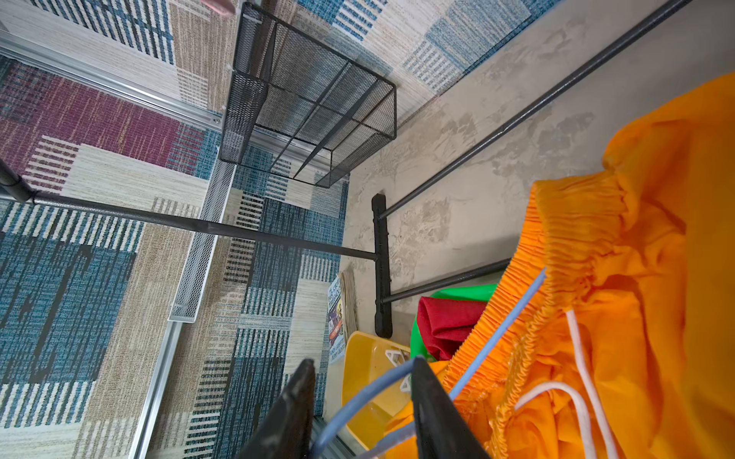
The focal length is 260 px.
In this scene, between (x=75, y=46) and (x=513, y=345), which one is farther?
(x=75, y=46)

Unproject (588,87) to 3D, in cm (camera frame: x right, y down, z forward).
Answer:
(27.4, -15.8, 31.3)

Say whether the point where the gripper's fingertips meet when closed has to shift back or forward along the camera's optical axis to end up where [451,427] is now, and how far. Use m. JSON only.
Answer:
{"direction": "back", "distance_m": 0.031}

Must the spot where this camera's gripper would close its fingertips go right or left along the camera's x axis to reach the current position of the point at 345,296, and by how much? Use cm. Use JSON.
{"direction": "left", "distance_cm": 4.7}

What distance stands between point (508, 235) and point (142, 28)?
29.14 inches

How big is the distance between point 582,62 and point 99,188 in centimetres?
93.1

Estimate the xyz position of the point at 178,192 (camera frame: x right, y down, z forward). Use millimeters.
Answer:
(-486, -84, 676)

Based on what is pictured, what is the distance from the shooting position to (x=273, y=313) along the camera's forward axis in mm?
752

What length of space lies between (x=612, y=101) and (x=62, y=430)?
1.028 metres

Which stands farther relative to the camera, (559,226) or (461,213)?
(461,213)

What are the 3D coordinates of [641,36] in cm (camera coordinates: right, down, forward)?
(30.2, -19.3, 27.9)

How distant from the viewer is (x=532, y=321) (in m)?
0.174

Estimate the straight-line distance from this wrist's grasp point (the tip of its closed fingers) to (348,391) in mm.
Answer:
507

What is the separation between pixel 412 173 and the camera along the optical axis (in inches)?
22.89

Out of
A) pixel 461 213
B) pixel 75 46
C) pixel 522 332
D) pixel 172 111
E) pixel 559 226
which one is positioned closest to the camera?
pixel 559 226

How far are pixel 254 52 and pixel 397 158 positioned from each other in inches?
14.34

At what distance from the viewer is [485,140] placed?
41.3 cm

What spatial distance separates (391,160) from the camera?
0.670m

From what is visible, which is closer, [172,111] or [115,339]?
[115,339]

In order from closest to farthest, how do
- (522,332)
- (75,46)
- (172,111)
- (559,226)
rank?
1. (559,226)
2. (522,332)
3. (75,46)
4. (172,111)

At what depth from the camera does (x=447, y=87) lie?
54.3 centimetres

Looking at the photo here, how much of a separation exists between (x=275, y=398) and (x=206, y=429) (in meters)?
0.166

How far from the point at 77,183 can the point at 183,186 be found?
19.6 cm

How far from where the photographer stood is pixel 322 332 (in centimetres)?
81.9

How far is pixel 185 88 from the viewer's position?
0.639m

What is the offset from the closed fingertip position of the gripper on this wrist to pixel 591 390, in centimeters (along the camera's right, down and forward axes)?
(14.6, 4.7, 7.0)

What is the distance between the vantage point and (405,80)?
557 millimetres
